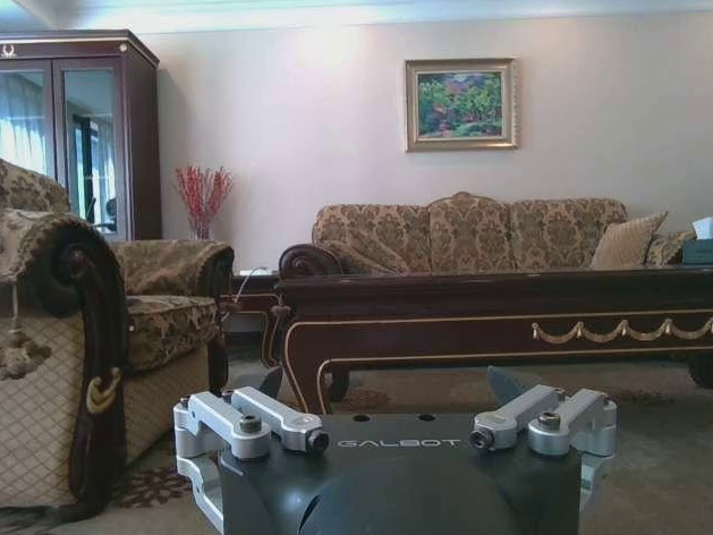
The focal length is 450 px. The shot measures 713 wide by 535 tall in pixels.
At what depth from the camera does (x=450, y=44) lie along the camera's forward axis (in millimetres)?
3183

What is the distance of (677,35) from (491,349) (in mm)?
3383

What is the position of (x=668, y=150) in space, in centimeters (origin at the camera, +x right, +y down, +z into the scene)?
(221.2, -83.3, 313.0)

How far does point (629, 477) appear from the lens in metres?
1.069

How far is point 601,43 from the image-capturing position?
3.153m

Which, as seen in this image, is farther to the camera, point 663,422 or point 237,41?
point 237,41

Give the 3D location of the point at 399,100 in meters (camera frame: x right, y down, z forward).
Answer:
(0.307, -1.191, 3.191)

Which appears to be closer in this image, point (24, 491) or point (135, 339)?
point (24, 491)

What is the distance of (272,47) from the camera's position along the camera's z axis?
321.4cm

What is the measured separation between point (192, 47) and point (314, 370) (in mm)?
3024

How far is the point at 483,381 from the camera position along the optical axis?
1997 millimetres

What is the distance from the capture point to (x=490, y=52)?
3.176 metres

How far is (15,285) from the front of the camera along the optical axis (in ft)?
2.607

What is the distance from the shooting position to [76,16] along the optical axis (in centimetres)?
324.7

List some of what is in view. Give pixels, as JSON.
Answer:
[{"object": "dark glass-fronted cabinet", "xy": [76, 143]}]

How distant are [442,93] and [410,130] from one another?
0.348 m

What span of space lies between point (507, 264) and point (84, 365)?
240.2cm

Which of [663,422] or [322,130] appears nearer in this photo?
[663,422]
